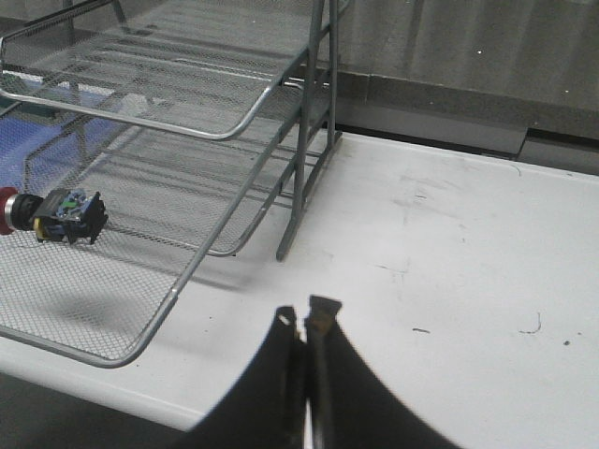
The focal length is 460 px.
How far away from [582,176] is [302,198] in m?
0.40

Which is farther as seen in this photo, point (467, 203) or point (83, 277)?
point (467, 203)

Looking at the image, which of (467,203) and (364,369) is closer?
(364,369)

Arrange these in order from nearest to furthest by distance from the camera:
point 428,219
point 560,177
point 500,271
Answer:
point 500,271 → point 428,219 → point 560,177

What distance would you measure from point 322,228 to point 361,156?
0.17 meters

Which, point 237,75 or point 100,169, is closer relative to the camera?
point 237,75

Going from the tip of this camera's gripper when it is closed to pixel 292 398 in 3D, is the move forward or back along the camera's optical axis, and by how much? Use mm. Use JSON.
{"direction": "back", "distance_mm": 39}

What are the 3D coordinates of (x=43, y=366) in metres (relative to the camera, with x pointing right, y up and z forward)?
(-0.203, -0.122, 0.374)

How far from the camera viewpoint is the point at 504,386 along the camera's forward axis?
37.9 centimetres

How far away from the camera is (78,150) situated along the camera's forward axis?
0.56m

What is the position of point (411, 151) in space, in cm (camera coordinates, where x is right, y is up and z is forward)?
(16.7, 9.1, 67.1)

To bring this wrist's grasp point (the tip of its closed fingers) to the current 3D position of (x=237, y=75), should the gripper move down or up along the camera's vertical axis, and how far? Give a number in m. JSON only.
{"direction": "up", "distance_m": 0.168}

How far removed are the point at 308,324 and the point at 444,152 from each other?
0.62 metres

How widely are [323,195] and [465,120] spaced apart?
0.24 meters

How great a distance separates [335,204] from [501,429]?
0.968 feet

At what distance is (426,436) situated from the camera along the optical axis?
62mm

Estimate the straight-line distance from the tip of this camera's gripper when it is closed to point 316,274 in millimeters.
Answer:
355

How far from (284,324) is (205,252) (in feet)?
0.74

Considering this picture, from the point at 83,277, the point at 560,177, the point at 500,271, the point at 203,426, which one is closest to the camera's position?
the point at 203,426

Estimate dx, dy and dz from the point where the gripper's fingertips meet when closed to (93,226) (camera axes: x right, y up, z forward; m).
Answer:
(-0.161, 0.022, 0.244)

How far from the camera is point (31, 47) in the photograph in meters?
0.45

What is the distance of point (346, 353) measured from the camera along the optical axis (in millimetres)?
87

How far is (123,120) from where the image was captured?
37.9 centimetres

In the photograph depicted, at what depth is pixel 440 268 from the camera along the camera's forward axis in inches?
19.05

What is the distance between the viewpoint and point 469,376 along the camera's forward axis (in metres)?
0.39

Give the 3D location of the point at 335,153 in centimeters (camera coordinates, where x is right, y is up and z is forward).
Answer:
(5.5, 8.5, 65.6)

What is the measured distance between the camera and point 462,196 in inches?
23.13
